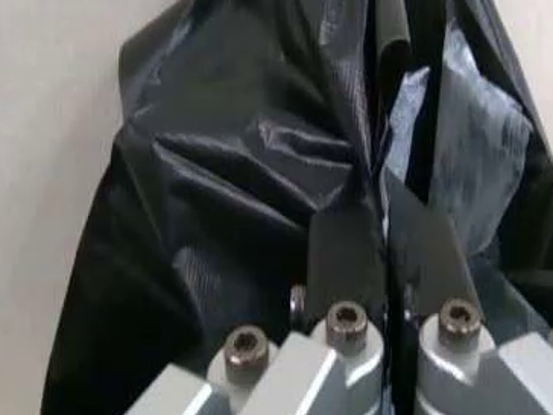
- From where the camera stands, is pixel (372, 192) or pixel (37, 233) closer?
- Pixel (372, 192)
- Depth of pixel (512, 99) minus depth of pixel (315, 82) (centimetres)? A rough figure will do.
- 9 cm
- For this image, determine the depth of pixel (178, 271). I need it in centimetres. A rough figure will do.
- 15 cm
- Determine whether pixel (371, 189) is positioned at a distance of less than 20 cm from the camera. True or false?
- True
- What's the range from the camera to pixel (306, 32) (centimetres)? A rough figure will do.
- 14 cm
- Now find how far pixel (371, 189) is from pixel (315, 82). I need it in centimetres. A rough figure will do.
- 3 cm
